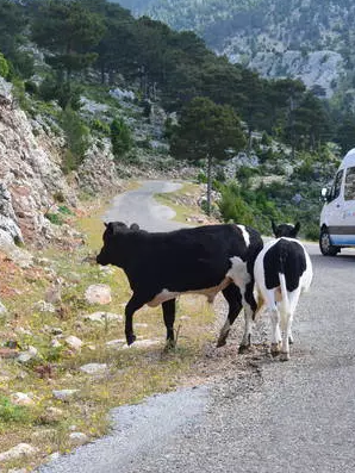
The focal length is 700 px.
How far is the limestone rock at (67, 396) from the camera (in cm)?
784.0
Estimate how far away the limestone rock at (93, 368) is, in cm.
916.4
